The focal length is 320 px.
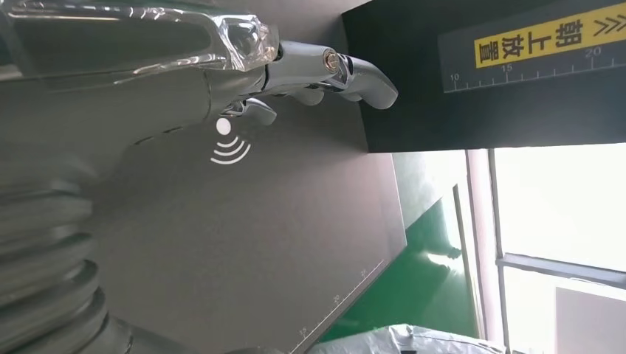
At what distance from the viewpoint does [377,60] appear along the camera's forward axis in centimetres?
31.4

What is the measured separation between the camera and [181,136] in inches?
8.00

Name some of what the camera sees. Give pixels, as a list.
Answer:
- black post (458,110)
- yellow label (551,40)
- dark scanner plate (251,221)
